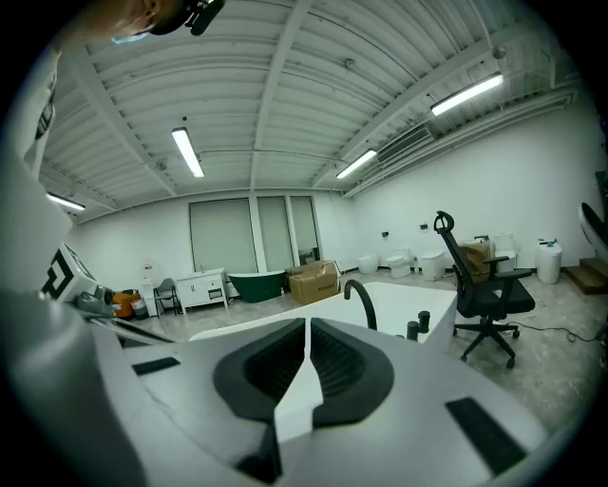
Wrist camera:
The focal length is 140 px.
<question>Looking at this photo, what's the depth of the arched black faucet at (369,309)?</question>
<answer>Roughly 0.34m.</answer>
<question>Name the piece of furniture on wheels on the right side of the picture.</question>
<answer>It is a black office chair with armrests and a headrest.</answer>
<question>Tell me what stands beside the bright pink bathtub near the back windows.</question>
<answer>The tub there is dark green, not pink; a cardboard box is beside it.</answer>
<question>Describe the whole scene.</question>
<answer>This is a wide fisheye view of a white-walled room with a ribbed ceiling and long strip lights. Bathroom fixtures such as tubs and toilets stand around the room, along with seating and cartons. The gripper fills the foreground.</answer>
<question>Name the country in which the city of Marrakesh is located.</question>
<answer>Marrakesh is in Morocco.</answer>
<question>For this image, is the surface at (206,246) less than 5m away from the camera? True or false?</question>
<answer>True.</answer>
